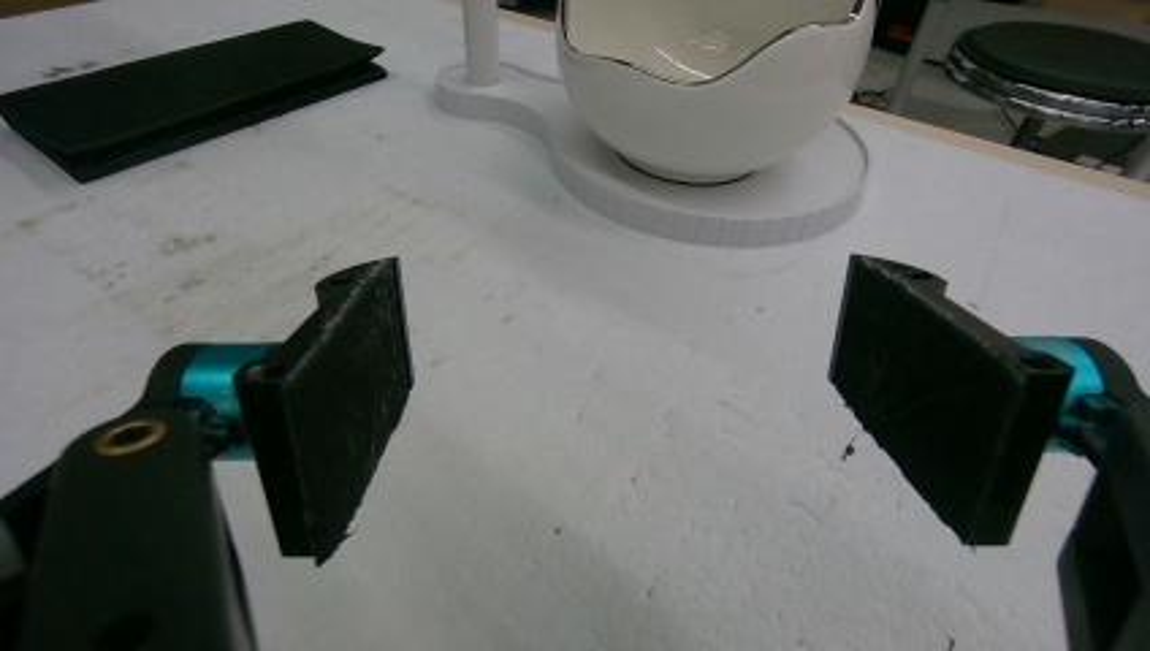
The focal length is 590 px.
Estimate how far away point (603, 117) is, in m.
0.251
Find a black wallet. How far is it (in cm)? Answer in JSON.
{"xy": [109, 117], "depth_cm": 30.3}
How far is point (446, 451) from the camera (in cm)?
17.8
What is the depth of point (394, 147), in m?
0.321
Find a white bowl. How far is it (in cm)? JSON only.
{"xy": [709, 82], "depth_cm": 21.5}
